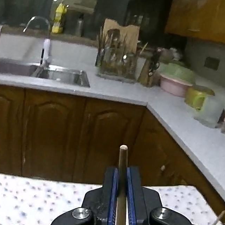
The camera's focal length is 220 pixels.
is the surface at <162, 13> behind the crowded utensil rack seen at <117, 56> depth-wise yes
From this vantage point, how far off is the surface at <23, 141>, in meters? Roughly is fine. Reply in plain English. The camera is separated from the surface at <23, 141> by 1.24 meters.
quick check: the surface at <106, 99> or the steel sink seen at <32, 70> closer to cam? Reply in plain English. Checking the surface at <106, 99> against the steel sink seen at <32, 70>, the one with less depth is the surface at <106, 99>.
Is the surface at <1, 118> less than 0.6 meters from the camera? no
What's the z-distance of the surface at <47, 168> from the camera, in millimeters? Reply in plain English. The camera sees the surface at <47, 168> at a depth of 1345 millimeters.
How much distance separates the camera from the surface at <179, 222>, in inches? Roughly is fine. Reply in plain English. From the viewpoint of this photo, the surface at <179, 222> is 3 inches away.
